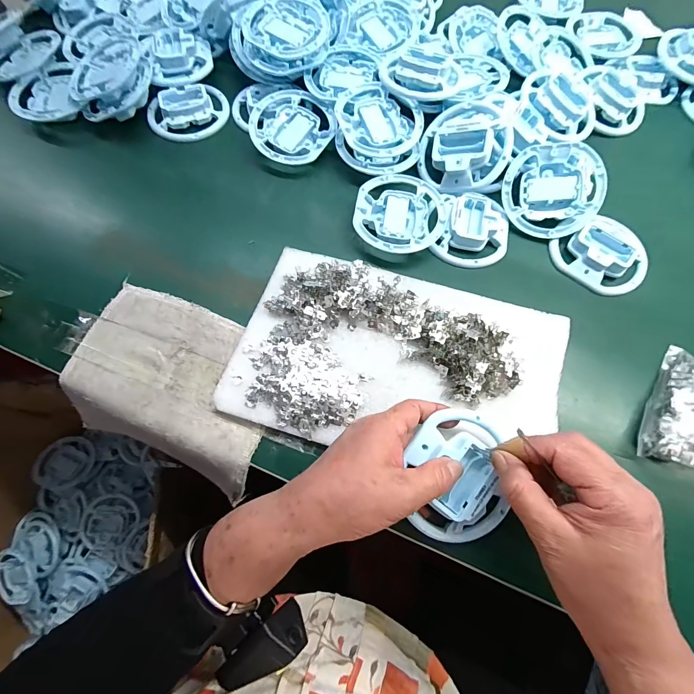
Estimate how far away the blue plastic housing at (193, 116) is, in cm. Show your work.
Endpoints: (146, 112), (230, 112)
Physical size ≈ 10.7 cm
Size in the image = 230 - 146 = 84 px
Focal length ≈ 340 px
Distance = focal length × physical size / size in the image = 340 × 10.7 / 84 = 43.3 cm
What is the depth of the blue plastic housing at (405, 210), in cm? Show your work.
Endpoints: (353, 215), (446, 215)
Physical size ≈ 10.5 cm
Size in the image = 446 - 353 = 93 px
Distance = focal length × physical size / size in the image = 340 × 10.5 / 93 = 38.4 cm
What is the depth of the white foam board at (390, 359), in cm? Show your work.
Endpoints: (240, 337), (557, 420)
Physical size ≈ 30.9 cm
Size in the image = √((557 - 240)² + (420 - 337)²) = 328 px
Distance = focal length × physical size / size in the image = 340 × 30.9 / 328 = 32.0 cm
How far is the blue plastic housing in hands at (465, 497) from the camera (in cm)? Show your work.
Endpoints: (457, 408), (457, 543)
Physical size ≈ 11.0 cm
Size in the image = 543 - 408 = 135 px
Distance = focal length × physical size / size in the image = 340 × 11.0 / 135 = 27.7 cm
